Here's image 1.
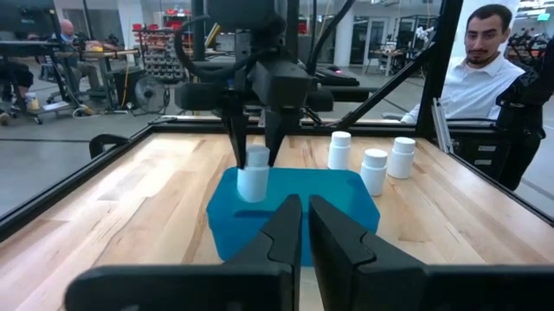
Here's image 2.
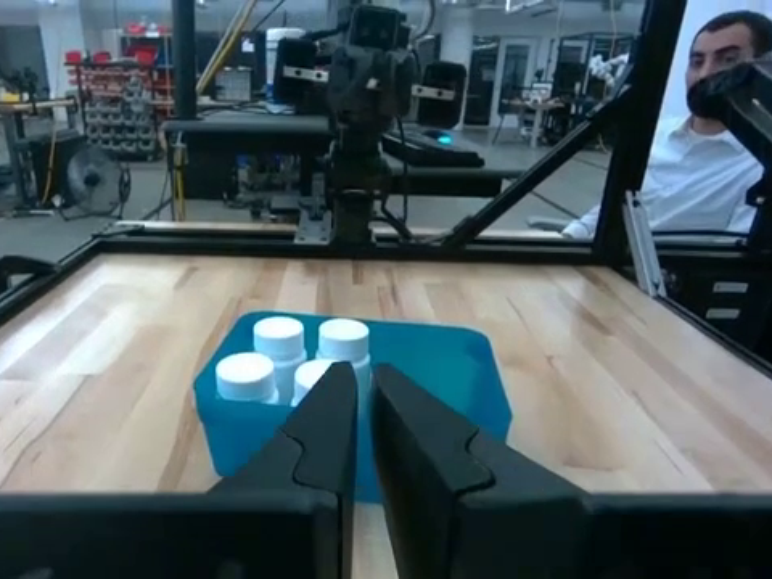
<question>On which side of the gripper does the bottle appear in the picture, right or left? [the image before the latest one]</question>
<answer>Right.</answer>
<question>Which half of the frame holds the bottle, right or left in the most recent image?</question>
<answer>Left.</answer>
